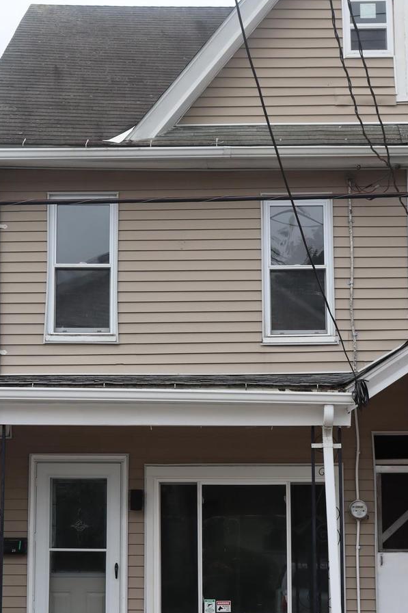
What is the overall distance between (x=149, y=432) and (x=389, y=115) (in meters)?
4.19

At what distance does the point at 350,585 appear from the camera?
10.1m

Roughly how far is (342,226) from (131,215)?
221cm

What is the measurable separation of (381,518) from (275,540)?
1.10 m

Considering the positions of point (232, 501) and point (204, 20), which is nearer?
point (232, 501)

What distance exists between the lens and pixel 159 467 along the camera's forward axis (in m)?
10.4

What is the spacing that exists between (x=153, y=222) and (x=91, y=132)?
132 cm

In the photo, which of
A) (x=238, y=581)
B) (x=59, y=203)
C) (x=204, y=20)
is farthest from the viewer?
(x=204, y=20)

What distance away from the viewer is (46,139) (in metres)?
10.8

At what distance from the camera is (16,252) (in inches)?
422

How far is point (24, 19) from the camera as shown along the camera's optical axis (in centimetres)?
1401

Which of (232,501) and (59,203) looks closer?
(59,203)

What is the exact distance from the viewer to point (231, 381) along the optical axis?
9669 mm

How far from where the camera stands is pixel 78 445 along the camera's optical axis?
10388 mm

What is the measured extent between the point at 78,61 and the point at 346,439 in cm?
598

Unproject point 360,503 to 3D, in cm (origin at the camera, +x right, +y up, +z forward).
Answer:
(156, -196, 1015)

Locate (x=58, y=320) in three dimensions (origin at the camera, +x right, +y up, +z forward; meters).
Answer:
(-1.52, -0.15, 10.67)

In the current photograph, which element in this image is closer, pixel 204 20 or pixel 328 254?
pixel 328 254

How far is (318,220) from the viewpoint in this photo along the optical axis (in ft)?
35.5

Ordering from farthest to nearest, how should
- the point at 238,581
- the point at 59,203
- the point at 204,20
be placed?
1. the point at 204,20
2. the point at 238,581
3. the point at 59,203

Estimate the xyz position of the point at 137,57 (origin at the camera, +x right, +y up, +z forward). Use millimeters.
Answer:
(-874, 3230, 13408)

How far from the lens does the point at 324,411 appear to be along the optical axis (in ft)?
29.6

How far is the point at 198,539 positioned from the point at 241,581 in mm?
599
